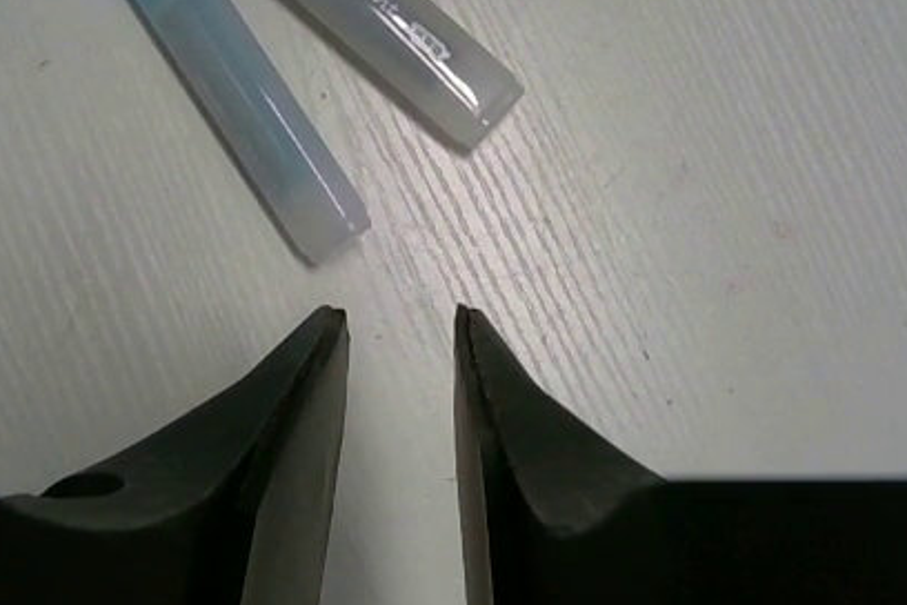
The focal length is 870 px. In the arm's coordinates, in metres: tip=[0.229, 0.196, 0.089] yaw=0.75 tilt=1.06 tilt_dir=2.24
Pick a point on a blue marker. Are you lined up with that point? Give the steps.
Blue marker: at (216, 45)
Going straight down, the gripper lands at: (370, 345)
Gap right in the image ≈ -0.040 m
Gap up in the image ≈ 0.071 m
Image right, in the arm's axes = (cos(yaw), sin(yaw)) = (cos(0.75), sin(0.75)) = (0.732, 0.682)
Image up, in the arm's axes = (-sin(yaw), cos(yaw)) = (-0.682, 0.732)
Move = gap right · image right + gap up · image up = -0.040 · (0.732, 0.682) + 0.071 · (-0.682, 0.732) = (-0.078, 0.025) m
Target = tip + move = (0.229, 0.196) + (-0.078, 0.025) = (0.151, 0.221) m
Length of the move = √((-0.078)² + 0.025²) = 0.082 m
Lined up (within 0.02 m)? 0.082 ≥ 0.02, so no
